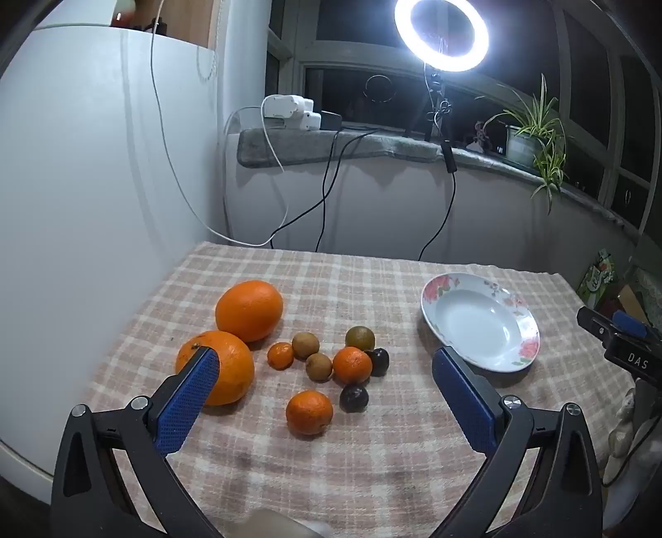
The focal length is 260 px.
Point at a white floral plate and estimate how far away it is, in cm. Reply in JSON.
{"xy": [488, 324], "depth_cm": 29.3}
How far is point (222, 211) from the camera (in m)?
0.552
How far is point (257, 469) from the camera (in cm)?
15.3
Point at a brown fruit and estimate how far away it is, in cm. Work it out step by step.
Pixel: (318, 365)
Edges: (305, 367), (332, 367)
Apparent size = 332 − 305 = 27 px
Physical size ≈ 2.5 cm
Depth = focal length × physical size ÷ apparent size = 260 × 2.5 ÷ 27 = 24.1 cm
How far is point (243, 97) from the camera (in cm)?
50.1
